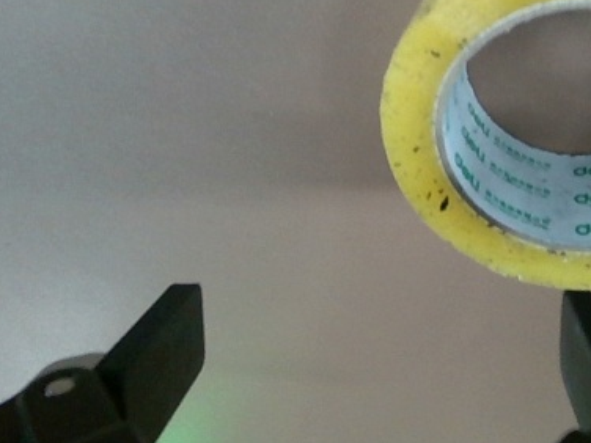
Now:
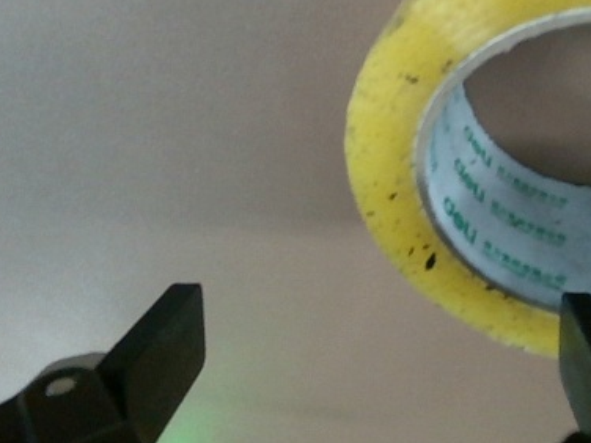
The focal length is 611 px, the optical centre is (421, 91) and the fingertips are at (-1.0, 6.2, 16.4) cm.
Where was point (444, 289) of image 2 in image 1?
[454, 228]
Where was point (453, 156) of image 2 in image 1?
[460, 123]
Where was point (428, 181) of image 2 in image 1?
[444, 137]
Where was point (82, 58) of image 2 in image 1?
[141, 52]
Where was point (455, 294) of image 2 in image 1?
[462, 232]
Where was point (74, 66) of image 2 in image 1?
[133, 59]
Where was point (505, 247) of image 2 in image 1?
[502, 196]
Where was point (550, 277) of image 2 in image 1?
[538, 219]
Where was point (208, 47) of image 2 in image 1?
[253, 41]
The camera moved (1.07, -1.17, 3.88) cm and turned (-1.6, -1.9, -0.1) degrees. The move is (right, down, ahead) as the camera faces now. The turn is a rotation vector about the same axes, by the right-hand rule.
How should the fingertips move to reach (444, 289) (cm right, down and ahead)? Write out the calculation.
Match in image 1: (454, 228)
Lens distortion: small
Without the rotation = (454, 228) rotated by (1.6, 1.9, 0.1) degrees = (474, 211)
Shift in y = 211 − 289 = -78 px
Pixels from centre = 211 − 91 = 120 px
Depth = (focal length × move down − pixels from centre × move ahead) / shift = (611 × (-1.17) − 120 × 3.88) / (-78) = (-714.87 − 465.6) / (-78) = -1180.47 / (-78) = 15.1 cm
Right of the camera = (x − centre x) × depth / focal length = (444 − 421) × 15.1 / 611 = 0.6 cm
Down from the camera = (y − centre y) × depth / focal length = (289 − 91) × 15.1 / 611 = 4.9 cm
Offset = (right, down, depth) − fingertips = (0.6, 4.9, 15.1) − (-1.0, 6.2, 16.4) = (1.6, -1.3, -1.3) cm
Would the fingertips close on that exact spot? maybe
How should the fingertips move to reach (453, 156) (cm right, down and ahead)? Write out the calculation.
Match in image 1: (460, 123)
Lens distortion: small
Without the rotation = (460, 123) rotated by (1.6, 1.9, 0.1) degrees = (480, 106)
Shift in y = 106 − 156 = -50 px
Pixels from centre = 106 − 91 = 15 px
Depth = (focal length × move down − pixels from centre × move ahead) / shift = (611 × (-1.17) − 15 × 3.88) / (-50) = (-714.87 − 58.2) / (-50) = -773.07 / (-50) = 15.5 cm
Right of the camera = (x − centre x) × depth / focal length = (453 − 421) × 15.5 / 611 = 0.8 cm
Down from the camera = (y − centre y) × depth / focal length = (156 − 91) × 15.5 / 611 = 1.6 cm
Offset = (right, down, depth) − fingertips = (0.8, 1.6, 15.5) − (-1.0, 6.2, 16.4) = (1.8, -4.6, -0.9) cm
Would the fingertips close on that exact spot? no
